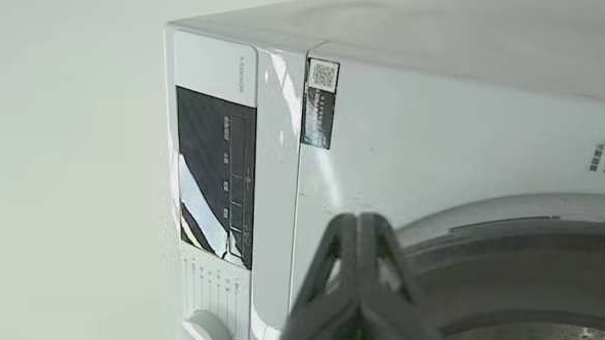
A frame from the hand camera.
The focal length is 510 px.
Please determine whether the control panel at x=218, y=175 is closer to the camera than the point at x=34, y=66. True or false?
true

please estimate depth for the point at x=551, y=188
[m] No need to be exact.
about 0.34 m

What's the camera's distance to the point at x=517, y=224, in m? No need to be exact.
about 0.31 m

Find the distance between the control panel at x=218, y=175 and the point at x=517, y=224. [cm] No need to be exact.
about 25 cm

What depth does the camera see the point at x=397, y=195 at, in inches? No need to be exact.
about 15 in

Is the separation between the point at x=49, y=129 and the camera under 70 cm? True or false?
false

